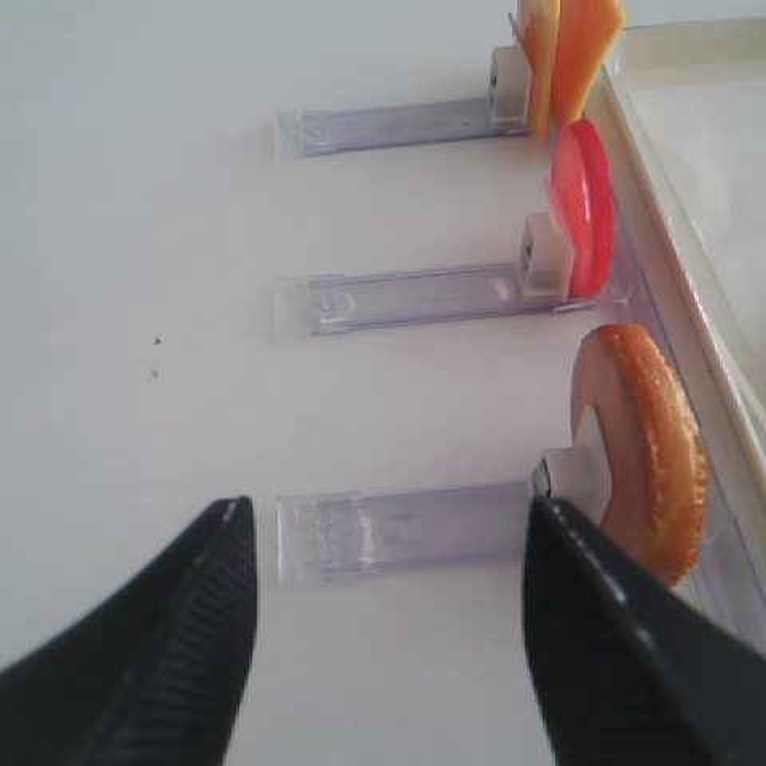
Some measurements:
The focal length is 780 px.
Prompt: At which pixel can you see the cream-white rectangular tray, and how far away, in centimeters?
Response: (704, 302), 39.1 centimeters

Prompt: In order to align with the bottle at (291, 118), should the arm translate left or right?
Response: Not in this picture.

